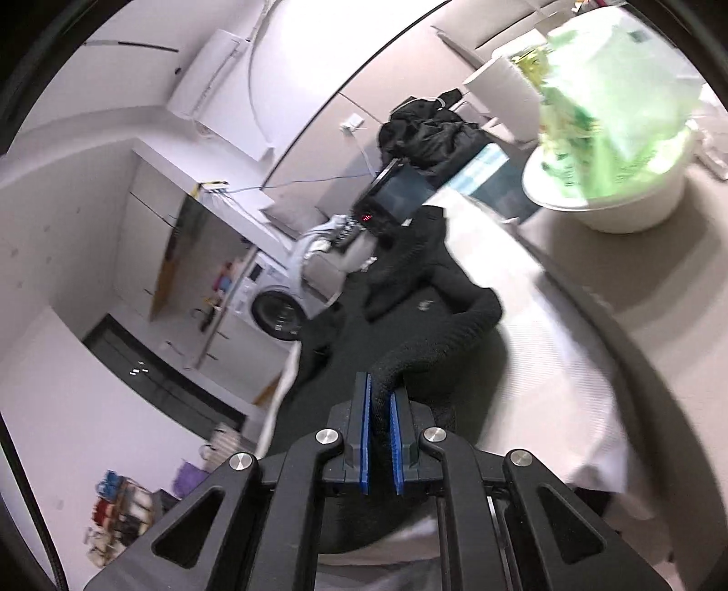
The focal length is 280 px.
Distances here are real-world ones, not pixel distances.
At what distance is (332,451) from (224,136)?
2.807m

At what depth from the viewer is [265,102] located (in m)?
1.764

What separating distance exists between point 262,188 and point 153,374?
92.71 inches

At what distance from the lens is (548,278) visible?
211 mm

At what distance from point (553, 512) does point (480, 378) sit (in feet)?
0.567

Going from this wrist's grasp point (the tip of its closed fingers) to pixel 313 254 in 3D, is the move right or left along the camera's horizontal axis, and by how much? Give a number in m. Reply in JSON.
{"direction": "left", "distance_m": 0.358}

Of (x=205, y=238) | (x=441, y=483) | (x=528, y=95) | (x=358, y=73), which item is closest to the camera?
(x=441, y=483)

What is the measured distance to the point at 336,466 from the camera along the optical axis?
0.071 metres

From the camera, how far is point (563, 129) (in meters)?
0.097

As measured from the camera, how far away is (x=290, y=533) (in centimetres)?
4.3

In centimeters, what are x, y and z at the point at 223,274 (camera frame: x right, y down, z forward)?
(-136.6, -31.5, 225.6)

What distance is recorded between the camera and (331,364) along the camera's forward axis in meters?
0.503

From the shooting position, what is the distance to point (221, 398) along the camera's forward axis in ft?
9.133

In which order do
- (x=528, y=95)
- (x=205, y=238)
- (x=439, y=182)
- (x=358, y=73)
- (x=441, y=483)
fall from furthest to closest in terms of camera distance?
(x=205, y=238), (x=358, y=73), (x=439, y=182), (x=528, y=95), (x=441, y=483)

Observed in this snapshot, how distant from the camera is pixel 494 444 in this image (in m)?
0.163

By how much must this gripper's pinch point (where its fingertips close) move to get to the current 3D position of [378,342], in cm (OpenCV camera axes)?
(0.8, 1.3, 27.8)

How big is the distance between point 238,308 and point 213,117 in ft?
6.031

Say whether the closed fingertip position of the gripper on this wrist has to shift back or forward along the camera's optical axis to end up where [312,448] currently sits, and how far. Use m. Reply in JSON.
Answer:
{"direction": "back", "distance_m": 0.056}

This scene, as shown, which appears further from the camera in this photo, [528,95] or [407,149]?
[407,149]

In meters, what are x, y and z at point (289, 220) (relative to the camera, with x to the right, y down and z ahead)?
(-0.609, -0.648, 1.889)

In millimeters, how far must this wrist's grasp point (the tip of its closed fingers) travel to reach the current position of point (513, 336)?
143

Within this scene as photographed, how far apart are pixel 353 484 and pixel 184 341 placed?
353.4 centimetres

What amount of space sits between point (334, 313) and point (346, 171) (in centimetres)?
190.4

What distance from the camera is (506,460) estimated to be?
0.211 feet

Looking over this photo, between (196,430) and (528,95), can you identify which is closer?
(528,95)

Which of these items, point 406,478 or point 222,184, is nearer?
point 406,478

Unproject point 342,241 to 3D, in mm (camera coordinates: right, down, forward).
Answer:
(-191, -437, 1748)
